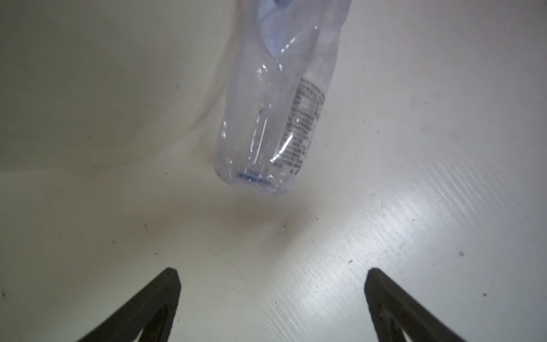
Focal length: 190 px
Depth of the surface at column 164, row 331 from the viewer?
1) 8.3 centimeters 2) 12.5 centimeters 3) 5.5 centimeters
1
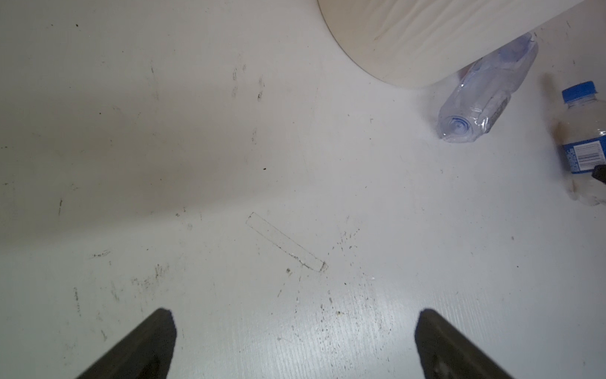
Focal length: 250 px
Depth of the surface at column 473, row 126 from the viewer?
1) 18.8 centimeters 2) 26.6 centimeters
2
